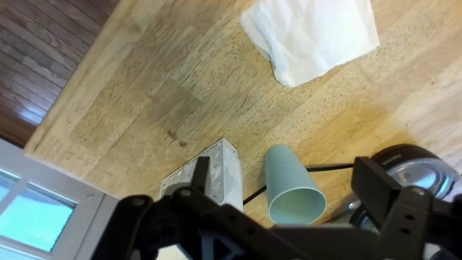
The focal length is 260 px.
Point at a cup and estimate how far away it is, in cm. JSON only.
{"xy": [290, 183], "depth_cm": 37.8}
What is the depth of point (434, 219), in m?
0.112
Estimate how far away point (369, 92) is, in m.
0.444
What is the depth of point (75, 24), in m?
1.172
